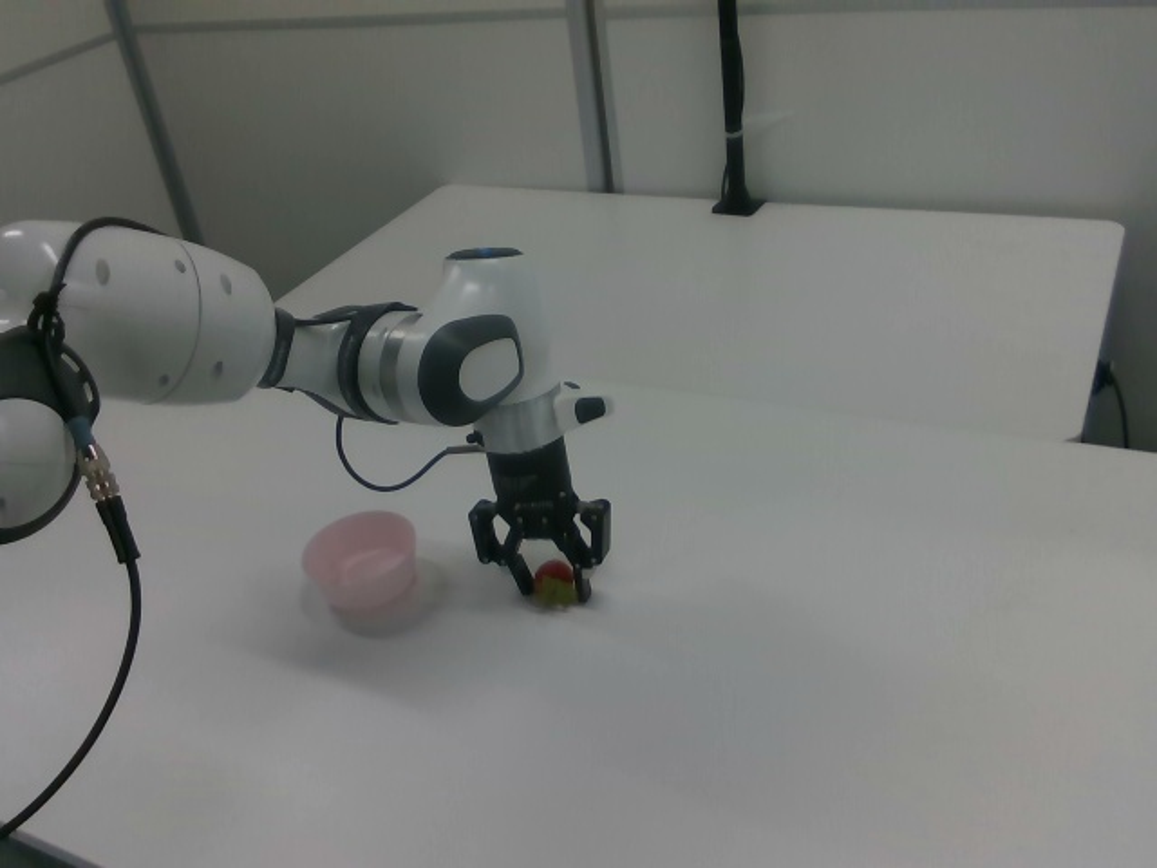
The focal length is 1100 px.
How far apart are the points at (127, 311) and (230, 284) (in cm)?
7.4
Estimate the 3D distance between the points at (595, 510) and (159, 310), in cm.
47.0
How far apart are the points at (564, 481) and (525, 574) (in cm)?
12.4
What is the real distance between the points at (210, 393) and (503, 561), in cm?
43.2
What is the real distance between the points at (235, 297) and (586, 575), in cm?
47.8
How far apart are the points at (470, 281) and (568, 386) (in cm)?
15.3
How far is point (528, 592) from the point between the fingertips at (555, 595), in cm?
2.9
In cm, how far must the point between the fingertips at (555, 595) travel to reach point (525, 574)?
3.7
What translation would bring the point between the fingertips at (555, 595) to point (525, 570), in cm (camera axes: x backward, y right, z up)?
-0.2, -3.1, 2.5
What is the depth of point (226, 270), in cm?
71.2
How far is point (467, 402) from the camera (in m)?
0.89
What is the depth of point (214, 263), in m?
0.71
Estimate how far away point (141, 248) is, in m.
0.67
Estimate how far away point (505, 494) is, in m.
1.02
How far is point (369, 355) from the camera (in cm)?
90.3
